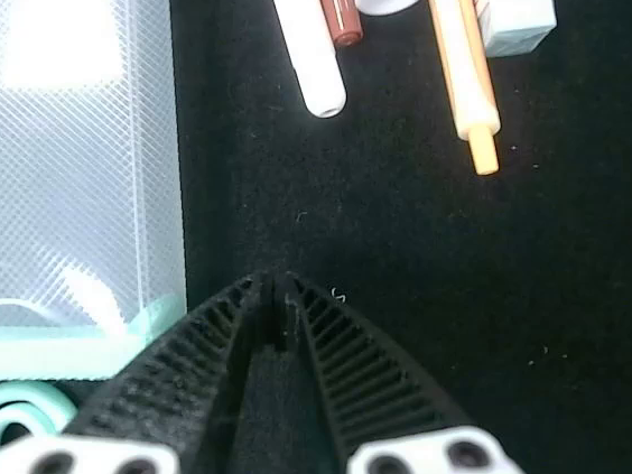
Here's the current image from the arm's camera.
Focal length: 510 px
Give me the range from the camera to the surface at (8, 370). Report lengths in metres.
Answer:
~0.145 metres
Is the surface at (523, 167) at less than 0.33 metres from the camera? (yes/no)
Answer:
yes
Estimate the distance from the camera to the surface at (380, 325). Report lengths in metres.
Answer:
~0.147 metres
